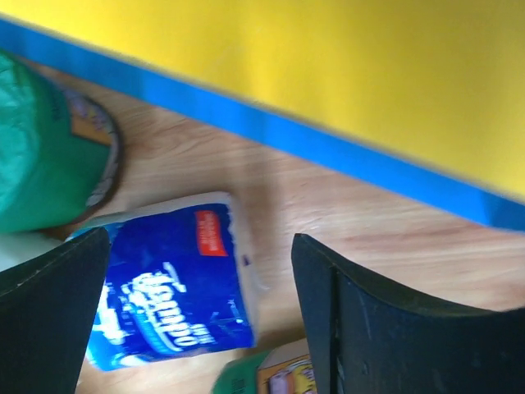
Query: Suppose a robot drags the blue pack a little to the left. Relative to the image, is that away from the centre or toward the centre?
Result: Away from the centre.
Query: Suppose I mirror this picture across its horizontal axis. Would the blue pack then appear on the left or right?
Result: Left.
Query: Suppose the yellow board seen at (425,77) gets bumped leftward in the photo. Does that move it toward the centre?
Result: Yes.
